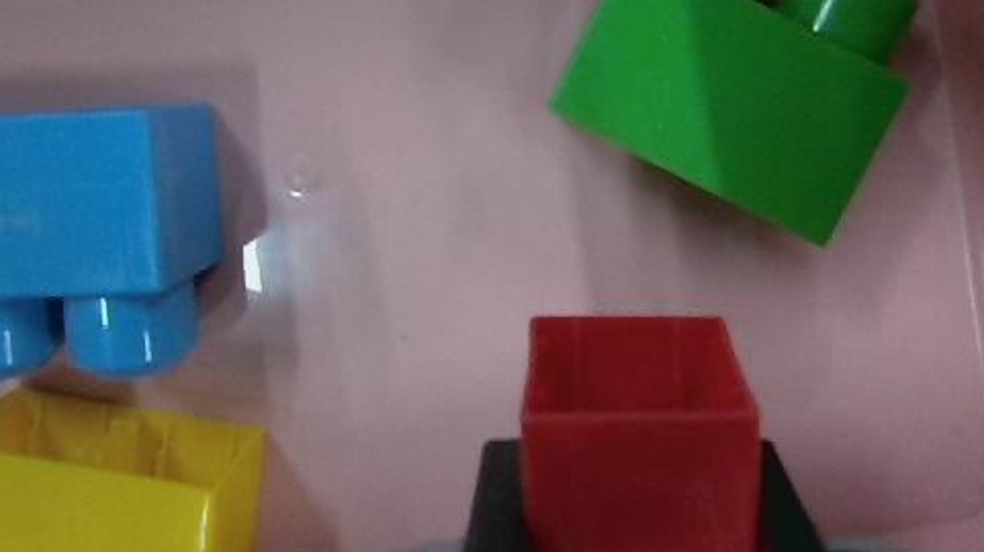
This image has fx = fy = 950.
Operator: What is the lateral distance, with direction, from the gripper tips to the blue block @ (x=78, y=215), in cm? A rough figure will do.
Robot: Roughly 11 cm to the left.
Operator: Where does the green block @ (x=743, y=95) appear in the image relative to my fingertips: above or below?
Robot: The green block @ (x=743, y=95) appears above the fingertips in the image.
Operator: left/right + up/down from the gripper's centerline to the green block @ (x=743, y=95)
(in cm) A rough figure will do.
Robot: 2 cm to the right and 7 cm up.
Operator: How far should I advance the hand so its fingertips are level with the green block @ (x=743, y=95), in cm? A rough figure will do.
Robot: Looks like 3 cm.
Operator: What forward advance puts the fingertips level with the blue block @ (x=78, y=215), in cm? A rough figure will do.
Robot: Looks like 4 cm.
